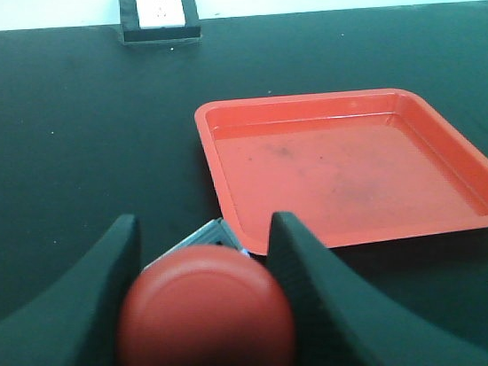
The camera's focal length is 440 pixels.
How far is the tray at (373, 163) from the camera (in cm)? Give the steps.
True span ≈ 32.9 cm
Opposite edges: (213, 180), (481, 153)
Apparent span = √((481 - 213)² + (180 - 153)²) = 269 px
Distance = focal length · true span / apparent span = 440 · 32.9 / 269 = 53.8 cm
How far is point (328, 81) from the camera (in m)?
0.73
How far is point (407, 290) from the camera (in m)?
0.41
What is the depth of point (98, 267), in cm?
8.8
